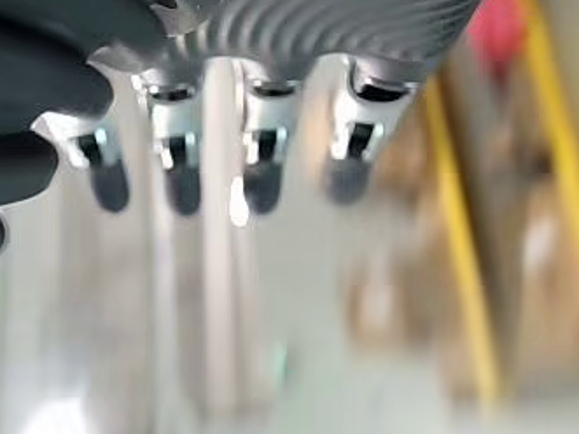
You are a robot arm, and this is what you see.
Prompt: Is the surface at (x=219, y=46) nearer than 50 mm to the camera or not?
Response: No

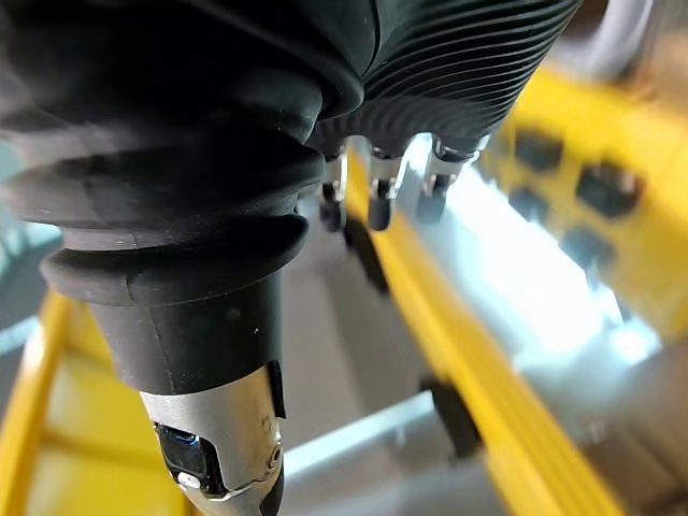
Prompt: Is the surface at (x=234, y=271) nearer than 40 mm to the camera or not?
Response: No

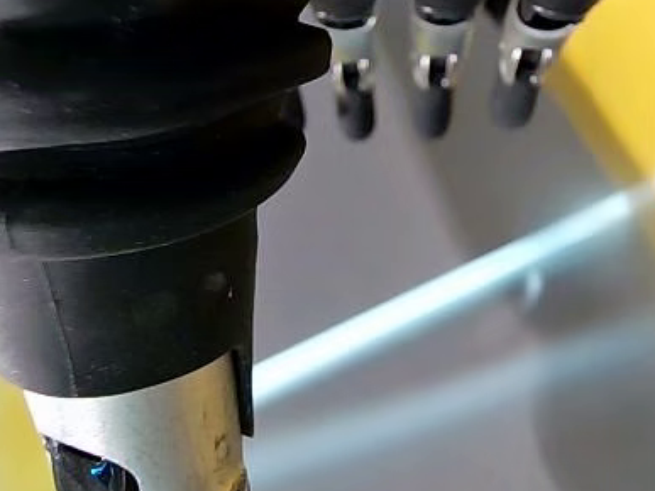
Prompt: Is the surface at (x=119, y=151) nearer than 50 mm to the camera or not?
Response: No

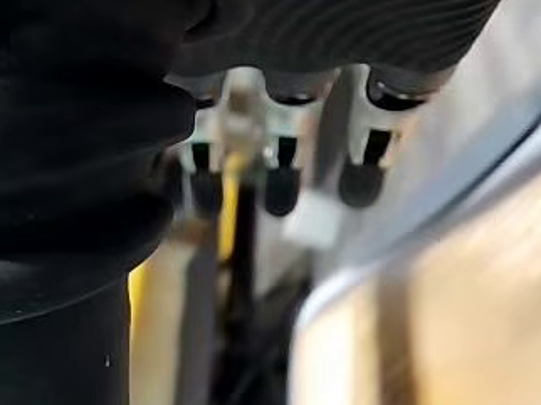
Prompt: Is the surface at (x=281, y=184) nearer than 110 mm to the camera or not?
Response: No

